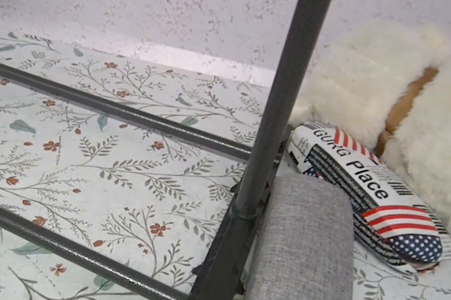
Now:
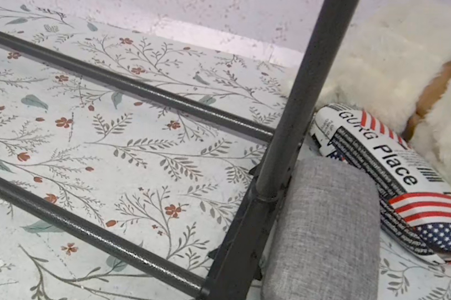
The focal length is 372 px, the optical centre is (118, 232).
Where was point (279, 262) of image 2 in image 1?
[258, 276]
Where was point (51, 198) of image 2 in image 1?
[40, 220]
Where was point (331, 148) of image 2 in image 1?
[307, 165]
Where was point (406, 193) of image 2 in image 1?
[378, 206]
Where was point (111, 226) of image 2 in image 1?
[98, 246]
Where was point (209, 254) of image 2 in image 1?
[193, 271]
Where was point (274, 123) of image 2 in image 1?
[252, 142]
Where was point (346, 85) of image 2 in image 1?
[320, 104]
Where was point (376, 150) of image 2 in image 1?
[349, 166]
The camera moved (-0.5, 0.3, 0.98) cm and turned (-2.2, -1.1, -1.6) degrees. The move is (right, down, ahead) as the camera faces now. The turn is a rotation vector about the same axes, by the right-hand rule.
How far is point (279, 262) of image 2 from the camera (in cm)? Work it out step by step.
Same point in image 1: (258, 276)
Lens distortion: small
Corrected for the turn = (258, 276) rotated by (2.2, 1.1, 1.6) degrees = (265, 266)
Shift in x = 265 - 279 = -14 px
Pixels from centre = 265 - 118 = 147 px
Depth = (focal length * move right - pixels from centre * move ahead) / shift = (372 * (-0.5) - 147 * 0.98) / (-14) = (-186 - 144.06) / (-14) = -330.06 / (-14) = 23.6 cm
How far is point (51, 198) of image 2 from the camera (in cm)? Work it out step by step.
Same point in image 1: (40, 220)
Lens distortion: small
Corrected for the turn = (40, 220) rotated by (2.2, 1.1, 1.6) degrees = (48, 204)
Shift in y = 204 - 198 = 6 px, too small to triangulate
Depth ~ 29.6 cm
